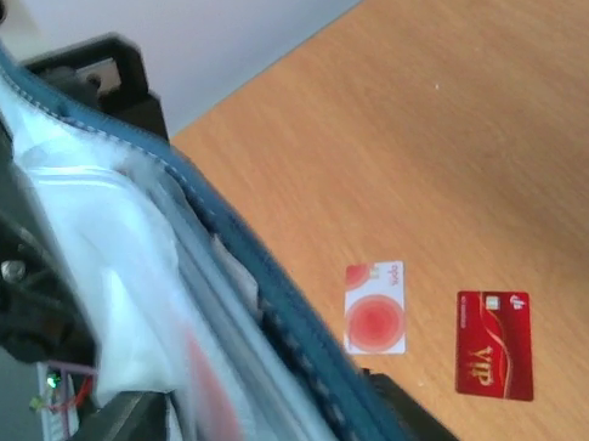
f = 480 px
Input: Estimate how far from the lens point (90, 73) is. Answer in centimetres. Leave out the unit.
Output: 16.2
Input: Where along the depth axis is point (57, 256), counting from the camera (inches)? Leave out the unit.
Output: 4.2
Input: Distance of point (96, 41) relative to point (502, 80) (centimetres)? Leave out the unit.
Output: 44.9
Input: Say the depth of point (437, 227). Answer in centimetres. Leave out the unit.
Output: 45.1
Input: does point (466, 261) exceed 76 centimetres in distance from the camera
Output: No.
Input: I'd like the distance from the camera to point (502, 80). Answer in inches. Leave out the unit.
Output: 19.9
